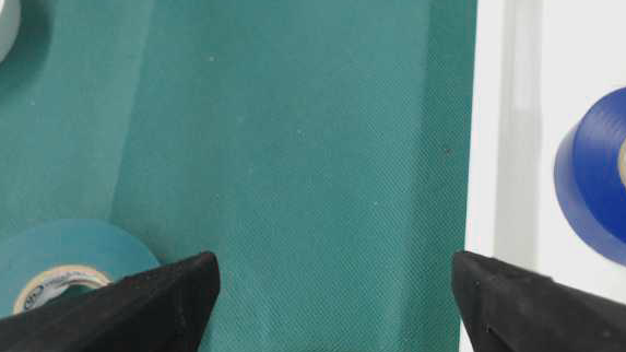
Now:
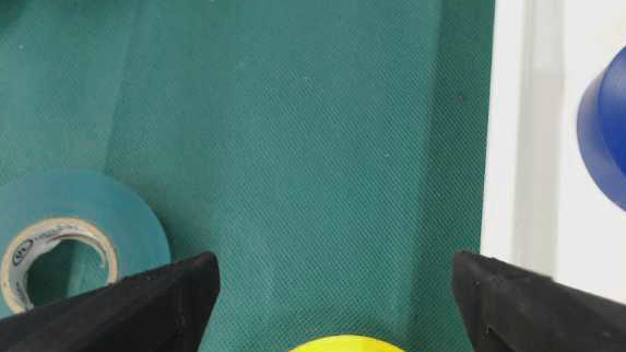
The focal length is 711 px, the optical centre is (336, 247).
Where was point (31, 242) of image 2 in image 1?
[41, 288]
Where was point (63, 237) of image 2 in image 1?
[72, 283]
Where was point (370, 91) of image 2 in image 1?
[360, 143]
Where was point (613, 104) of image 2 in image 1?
[586, 155]
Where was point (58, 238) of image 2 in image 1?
[67, 284]
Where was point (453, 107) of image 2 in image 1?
[438, 158]
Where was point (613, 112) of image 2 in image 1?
[587, 162]
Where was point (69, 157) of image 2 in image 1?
[77, 207]
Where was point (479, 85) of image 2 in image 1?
[461, 137]
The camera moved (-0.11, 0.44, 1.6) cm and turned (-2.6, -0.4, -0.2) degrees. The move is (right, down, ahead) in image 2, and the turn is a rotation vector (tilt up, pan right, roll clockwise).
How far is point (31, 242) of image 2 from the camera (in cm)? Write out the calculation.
Same point in image 1: (41, 288)
Lens distortion: small
Corrected for the turn = (41, 288) rotated by (2.6, 0.4, 0.2) degrees = (47, 255)
Parallax in x = 47 − 31 = 16 px
Pixels from centre = 47 − 336 = -289 px
Depth = (focal length × move right − pixels from centre × move ahead) / parallax = (711 × (-0.11) − (-289) × 1.6) / 16 = (-78.21 − (-462.4)) / 16 = 384.19 / 16 = 24.0 cm
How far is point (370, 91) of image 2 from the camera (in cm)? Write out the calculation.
Same point in image 1: (360, 143)
Lens distortion: small
Corrected for the turn = (360, 143) rotated by (2.6, 0.4, 0.2) degrees = (366, 110)
Parallax in y = 110 − 91 = 19 px
Pixels from centre = 110 − 247 = -137 px
Depth = (focal length × move down − pixels from centre × move ahead) / parallax = (711 × 0.44 − (-137) × 1.6) / 19 = (312.84 − (-219.2)) / 19 = 532.04 / 19 = 28.0 cm
